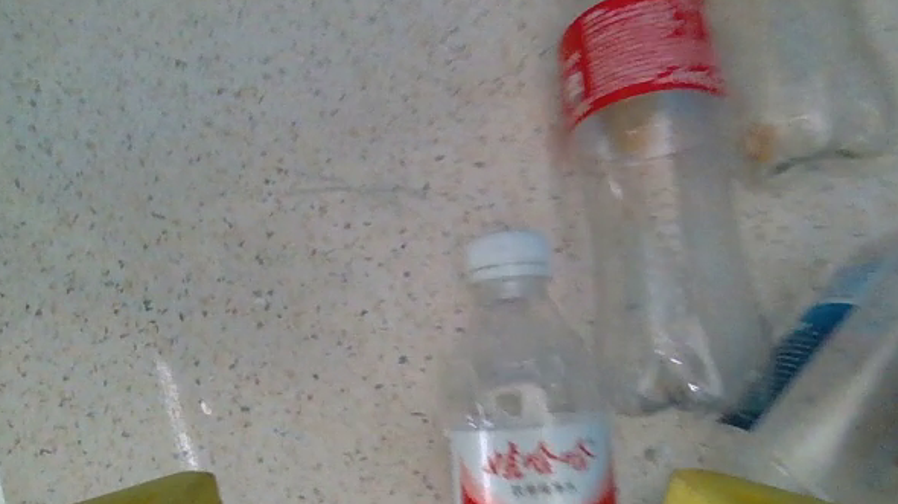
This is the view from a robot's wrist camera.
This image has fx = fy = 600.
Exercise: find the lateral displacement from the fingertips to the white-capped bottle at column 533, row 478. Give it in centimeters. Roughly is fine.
right: 3 cm
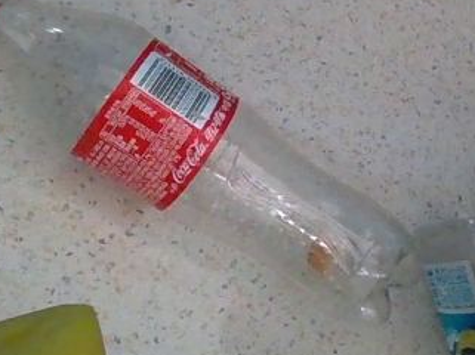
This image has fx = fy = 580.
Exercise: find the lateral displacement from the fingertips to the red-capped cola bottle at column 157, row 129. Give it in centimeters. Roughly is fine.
left: 7 cm
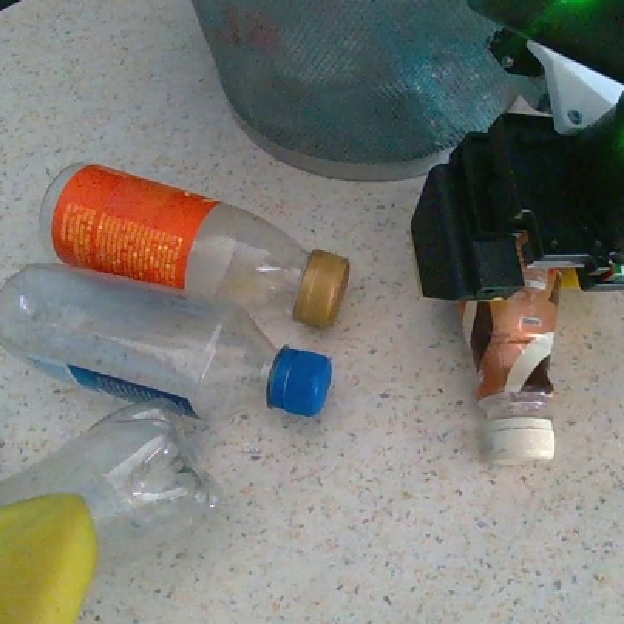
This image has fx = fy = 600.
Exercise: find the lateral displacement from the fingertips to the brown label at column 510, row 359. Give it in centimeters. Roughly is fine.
right: 6 cm
